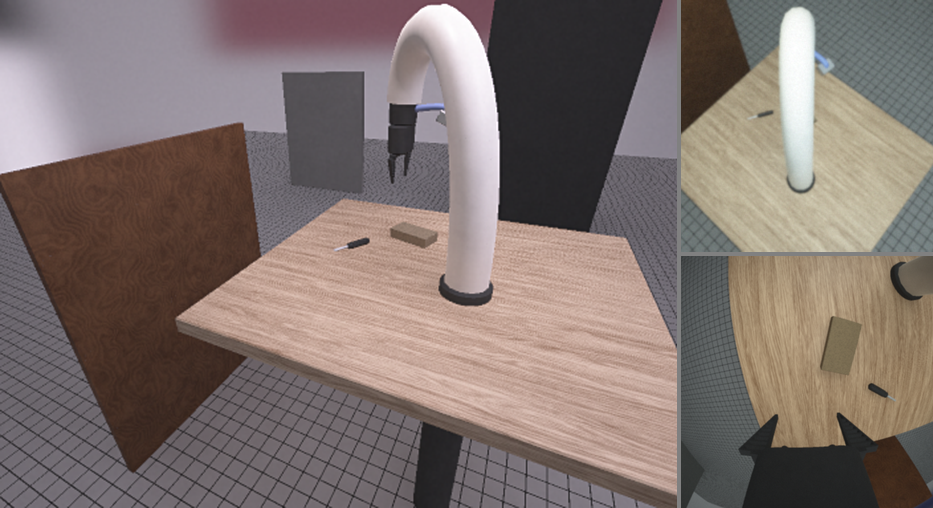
The box at pixel x=840, y=345 is how far from the camera?
a. 5.0 inches b. 8.5 inches c. 14.5 inches d. 24.9 inches
b

how far away is the screwdriver at pixel x=879, y=391 from the camera in this shot
a. 15.3 inches b. 10.1 inches
b

Is the camera more than 15 inches away from the surface at x=917, y=348?
a. No b. Yes
a

Between the surface at x=879, y=344 and the surface at x=857, y=280, what's closest to the camera?
a. the surface at x=879, y=344 b. the surface at x=857, y=280
b

Which sits in front relative to the camera, the surface at x=704, y=446 or the surface at x=870, y=261?
a. the surface at x=870, y=261 b. the surface at x=704, y=446
a

The surface at x=885, y=273 is how far from the camera?
a. 7.1 inches b. 4.6 inches c. 1.9 inches d. 3.0 inches
a

